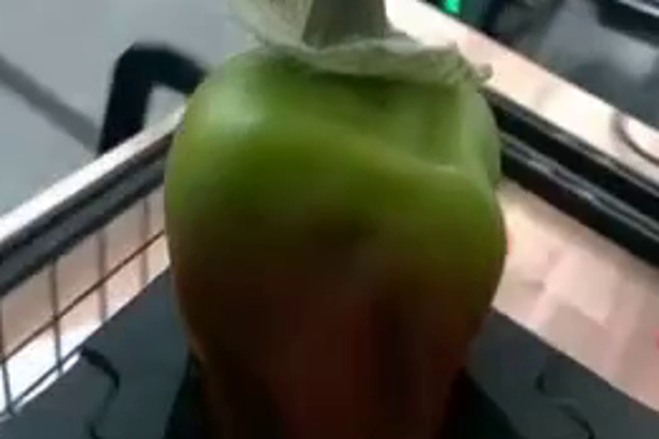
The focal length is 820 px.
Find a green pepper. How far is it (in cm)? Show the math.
Position in the image: (334, 182)
Opposite edges: (167, 228), (503, 228)
Span in pixels = 503 − 167 = 336 px
Actual span ≈ 3.0 cm
Distance from the camera = focal length × actual span ÷ span in pixels = 820 × 3.0 ÷ 336 = 7.3 cm
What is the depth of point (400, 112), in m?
0.075
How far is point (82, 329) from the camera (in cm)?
43.4
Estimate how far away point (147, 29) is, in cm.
210.4
